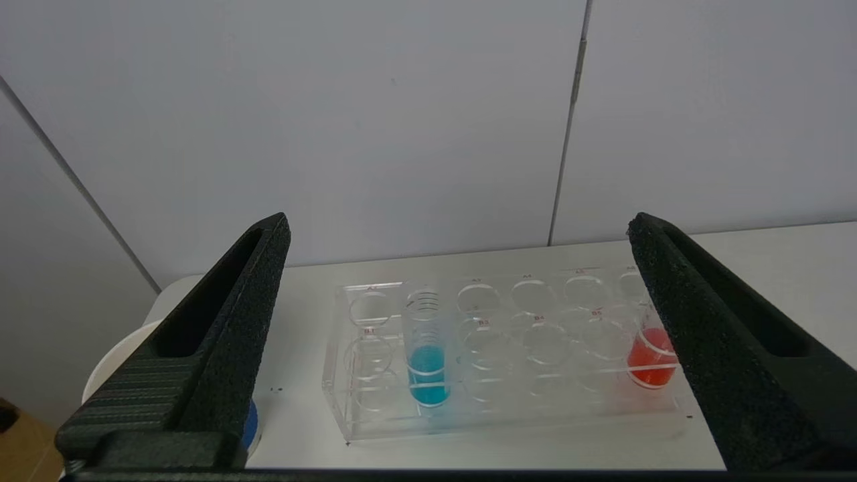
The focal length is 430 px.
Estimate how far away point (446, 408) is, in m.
0.313
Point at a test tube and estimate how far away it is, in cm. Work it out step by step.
Pixel: (424, 327)
Edge pixels: (419, 288), (431, 406)
Size in the image = sqrt((431 - 419)^2 + (406 - 288)^2) = 119 px
Physical size: about 8.3 cm
Distance = focal length * physical size / size in the image = 430 * 8.3 / 119 = 30.0 cm
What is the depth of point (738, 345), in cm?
7.6
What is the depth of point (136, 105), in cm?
32.0
